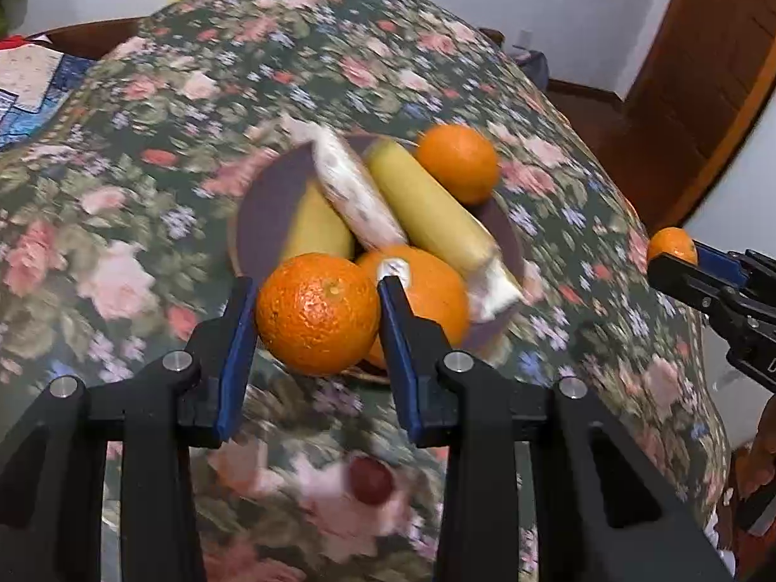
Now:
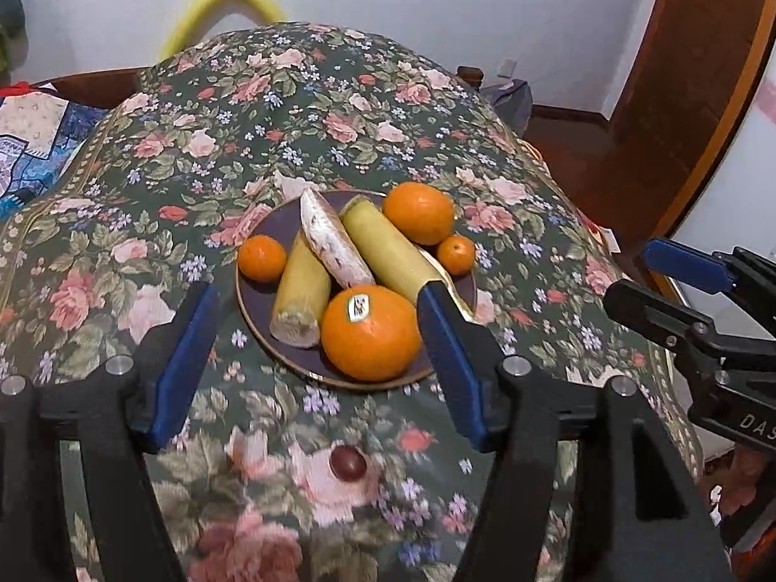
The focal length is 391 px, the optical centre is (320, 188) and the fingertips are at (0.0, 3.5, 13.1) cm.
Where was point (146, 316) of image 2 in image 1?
[117, 280]
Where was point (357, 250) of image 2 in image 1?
[386, 201]
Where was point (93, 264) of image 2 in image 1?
[58, 216]
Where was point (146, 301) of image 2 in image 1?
[118, 261]
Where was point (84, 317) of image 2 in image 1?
[41, 280]
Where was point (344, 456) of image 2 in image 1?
[365, 471]
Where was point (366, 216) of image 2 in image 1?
[396, 160]
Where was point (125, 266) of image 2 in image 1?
[95, 218]
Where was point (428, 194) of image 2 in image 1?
[470, 138]
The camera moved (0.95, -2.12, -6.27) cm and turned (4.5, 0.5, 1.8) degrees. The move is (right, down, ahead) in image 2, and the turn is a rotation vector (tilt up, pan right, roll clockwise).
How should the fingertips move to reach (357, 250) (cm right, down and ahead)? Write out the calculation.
Same point in image 1: (386, 201)
Lens distortion: small
Without the rotation = (386, 201) rotated by (-4.5, -0.5, -1.8) degrees = (384, 230)
Parallax in x = 384 - 357 = 27 px
Pixels from centre = 384 - 320 = 64 px
Depth = (focal length · move right - pixels from centre · move ahead) / parallax = (391 · 0.95 - 64 · (-6.27)) / 27 = (371.45 - (-401.28)) / 27 = 772.73 / 27 = 28.6 cm
Right of the camera = (x - centre x) · depth / focal length = (357 - 320) · 28.6 / 391 = 2.7 cm
Down from the camera = (y - centre y) · depth / focal length = (250 - 188) · 28.6 / 391 = 4.5 cm
From the fingertips = (right, down, depth) - fingertips = (2.7, 4.5, 28.6) - (0.0, 3.5, 13.1) = (2.7, 1.0, 15.5) cm
Between the fingers? no
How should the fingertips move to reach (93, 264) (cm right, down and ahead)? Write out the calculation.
Same point in image 1: (58, 216)
Lens distortion: too large to triangulate
Estimated depth ≈ 27.7 cm
Right of the camera ≈ -18.6 cm
Down from the camera ≈ 6.2 cm
From the fingertips = (right, down, depth) - fingertips = (-18.6, 6.2, 27.7) - (0.0, 3.5, 13.1) = (-18.6, 2.7, 14.6) cm
Between the fingers? no
